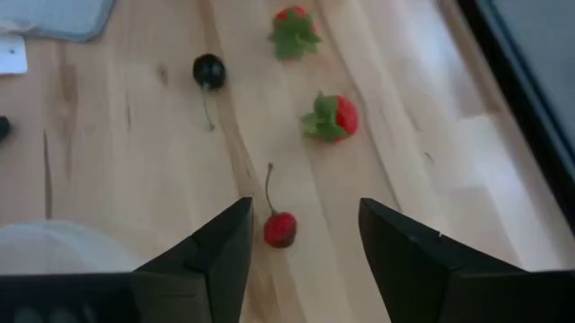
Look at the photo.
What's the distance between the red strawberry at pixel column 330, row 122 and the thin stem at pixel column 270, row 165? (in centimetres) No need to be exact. Approx. 5 centimetres.
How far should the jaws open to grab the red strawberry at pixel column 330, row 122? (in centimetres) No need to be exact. Approx. 3 centimetres.
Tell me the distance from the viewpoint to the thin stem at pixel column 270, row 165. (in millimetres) Approx. 214 millimetres.
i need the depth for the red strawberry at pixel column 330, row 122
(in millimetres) Approx. 199 millimetres.
